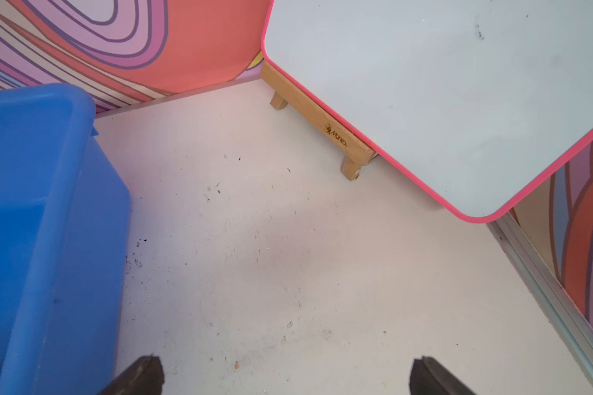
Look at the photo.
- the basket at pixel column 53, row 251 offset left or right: 6.5 in to the left
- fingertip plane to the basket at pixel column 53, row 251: 3.4 in
